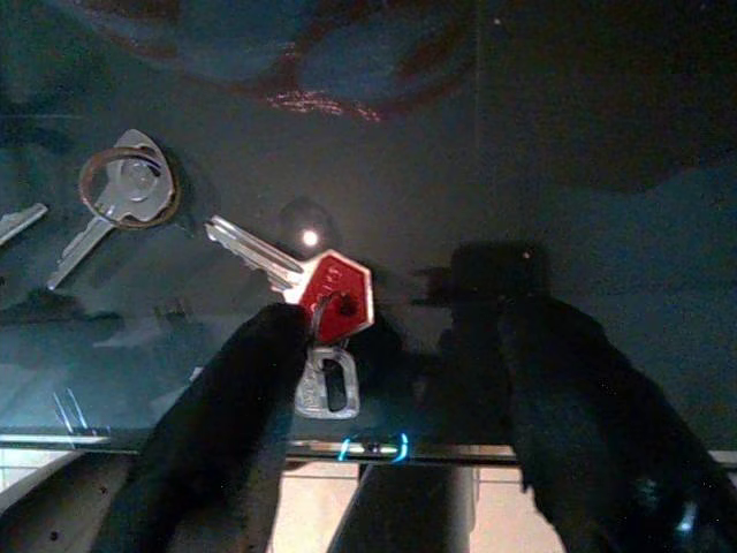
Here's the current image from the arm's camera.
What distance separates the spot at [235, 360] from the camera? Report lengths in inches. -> 3.0 in
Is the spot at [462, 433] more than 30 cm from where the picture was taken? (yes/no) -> no
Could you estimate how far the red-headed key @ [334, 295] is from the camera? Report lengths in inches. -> 4.7 in
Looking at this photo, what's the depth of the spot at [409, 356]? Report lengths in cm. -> 12.7 cm
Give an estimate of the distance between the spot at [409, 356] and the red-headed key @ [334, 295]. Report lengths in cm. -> 2.7 cm
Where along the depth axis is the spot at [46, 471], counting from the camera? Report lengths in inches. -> 13.0 in
